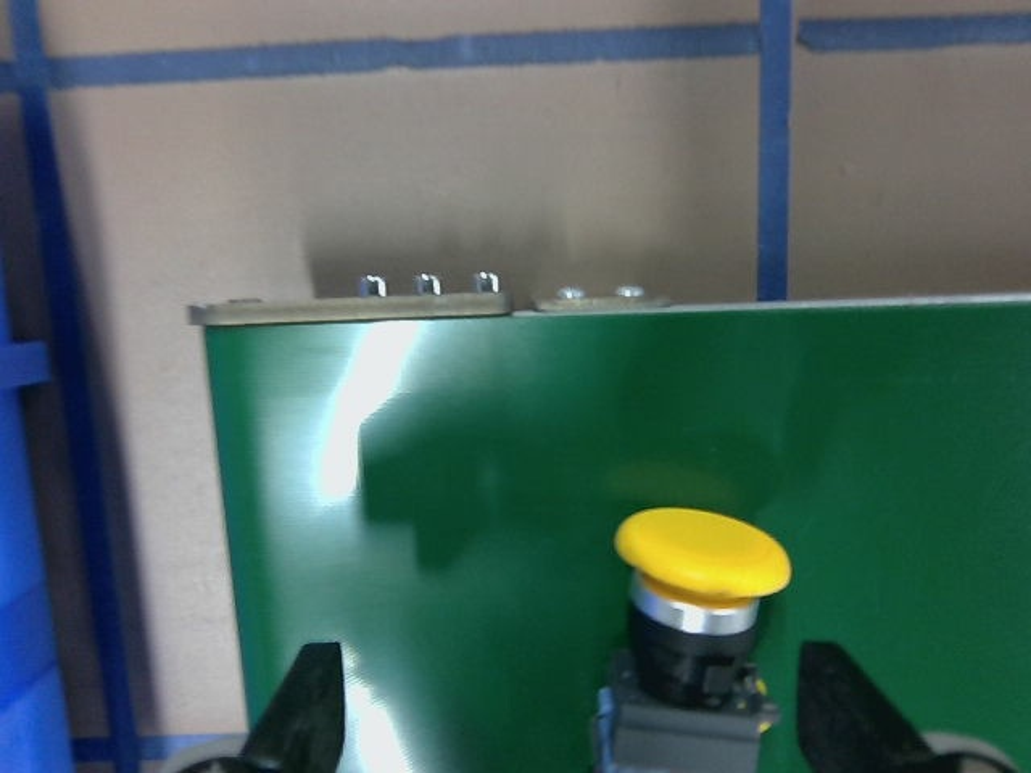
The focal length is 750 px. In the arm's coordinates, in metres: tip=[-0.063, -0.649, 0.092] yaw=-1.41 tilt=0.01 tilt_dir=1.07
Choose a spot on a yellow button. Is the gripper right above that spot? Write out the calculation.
Yellow button: pixel (706, 556)
Where the gripper would land: (569, 592)
Gap right in the image ≈ 0.033 m
Gap up in the image ≈ 0.013 m
Image right, in the arm's axes = (cos(yaw), sin(yaw)) = (cos(-1.41), sin(-1.41)) = (0.160, -0.987)
Image up, in the arm's axes = (-sin(yaw), cos(yaw)) = (0.987, 0.160)
Move = gap right * image right + gap up * image up = 0.033 * (0.160, -0.987) + 0.013 * (0.987, 0.160) = (0.018, -0.030) m
Goal = tip + move = (-0.063, -0.649) + (0.018, -0.030) = (-0.045, -0.679) m
Length of the move = sqrt(0.018^2 + (-0.030)^2) = 0.035 m
Lined up (within 0.02 m)? 0.035 >= 0.02, so no
